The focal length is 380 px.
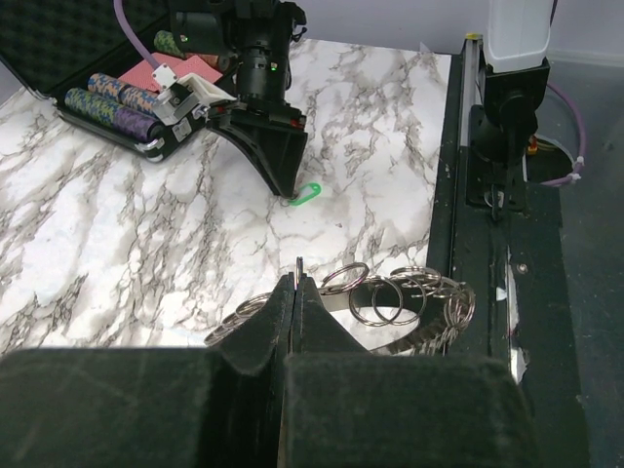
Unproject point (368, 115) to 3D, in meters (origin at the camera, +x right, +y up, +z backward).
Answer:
(0.082, 0.189, -0.585)

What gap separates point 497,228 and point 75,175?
1.854 ft

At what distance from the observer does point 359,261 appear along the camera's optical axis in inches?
17.27

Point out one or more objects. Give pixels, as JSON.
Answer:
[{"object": "ring", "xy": [409, 307]}]

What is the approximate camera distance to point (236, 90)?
0.419 m

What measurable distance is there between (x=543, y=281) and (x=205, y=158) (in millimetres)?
455

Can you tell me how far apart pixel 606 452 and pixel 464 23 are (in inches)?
26.45

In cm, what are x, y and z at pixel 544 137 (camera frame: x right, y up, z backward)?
(33.3, 14.6, -54.7)

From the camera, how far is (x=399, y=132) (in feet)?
1.843

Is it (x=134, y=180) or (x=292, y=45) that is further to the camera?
(x=292, y=45)

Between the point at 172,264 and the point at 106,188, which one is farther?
the point at 106,188

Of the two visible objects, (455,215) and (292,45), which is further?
(292,45)

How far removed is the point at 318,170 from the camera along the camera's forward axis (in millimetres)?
523

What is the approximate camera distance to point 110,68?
62.4cm

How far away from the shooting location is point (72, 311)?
41.3cm

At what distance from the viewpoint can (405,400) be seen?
1.24 inches

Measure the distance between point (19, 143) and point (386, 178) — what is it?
1.801 feet

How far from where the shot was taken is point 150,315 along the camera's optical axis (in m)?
0.409
